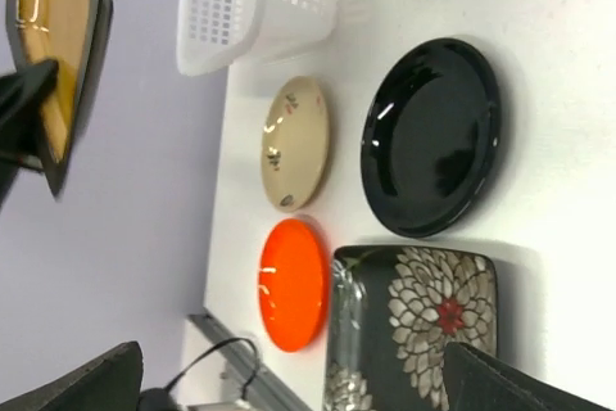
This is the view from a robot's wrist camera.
Distance from the claw tips to the black round plate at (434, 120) is estimated at 30.4 cm.
